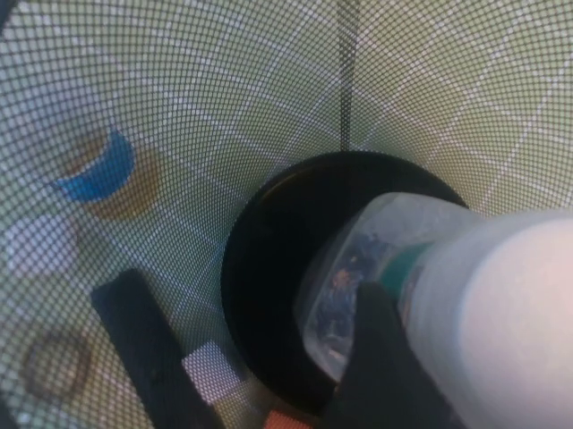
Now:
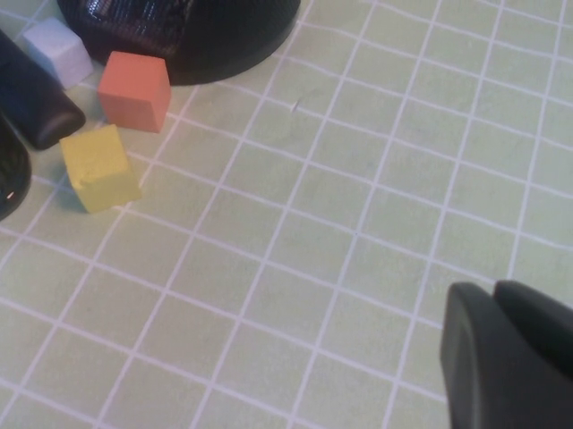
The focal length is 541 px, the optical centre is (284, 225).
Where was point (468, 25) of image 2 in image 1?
out of view
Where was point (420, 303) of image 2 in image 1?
out of view
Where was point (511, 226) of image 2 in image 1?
out of view
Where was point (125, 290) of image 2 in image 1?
out of view
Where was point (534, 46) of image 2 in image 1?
out of view
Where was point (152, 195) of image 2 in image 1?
out of view
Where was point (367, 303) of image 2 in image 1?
out of view
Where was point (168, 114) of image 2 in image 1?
out of view
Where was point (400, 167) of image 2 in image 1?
out of view
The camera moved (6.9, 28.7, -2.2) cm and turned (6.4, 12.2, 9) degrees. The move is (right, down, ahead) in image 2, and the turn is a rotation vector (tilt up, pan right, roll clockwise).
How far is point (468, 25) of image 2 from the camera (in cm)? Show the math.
Match in image 1: out of view, so can't triangulate
Depth by eye ≈ 43.1 cm
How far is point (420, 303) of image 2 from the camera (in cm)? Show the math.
Match in image 1: out of view, so can't triangulate
Depth by eye ≈ 32.4 cm
